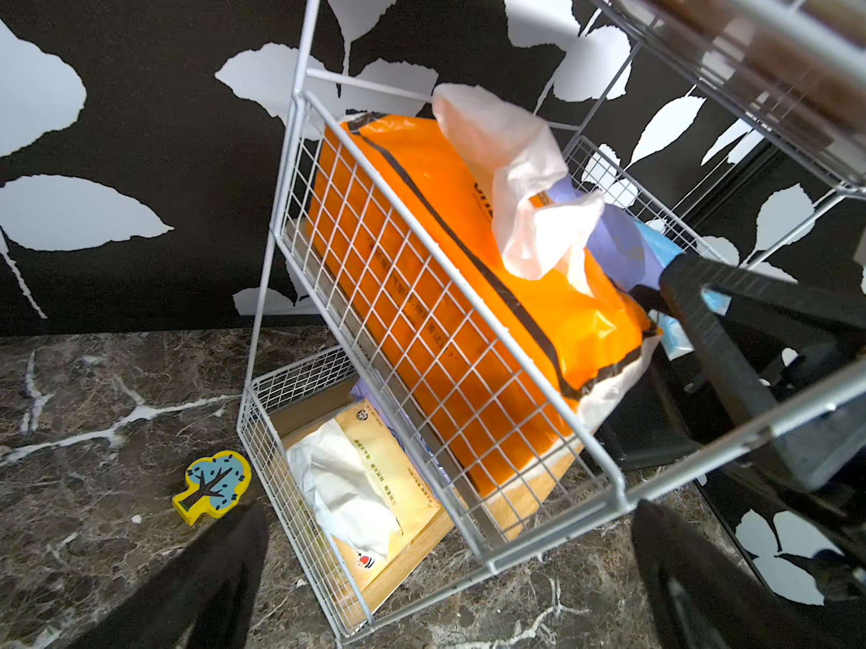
> Tell me whether the jaws would still fall short of the orange pack once pushed 20 cm along their axis.
No
> teleop check: sideways distance from claw to the orange pack in centimeters?
Right by 1.0 cm
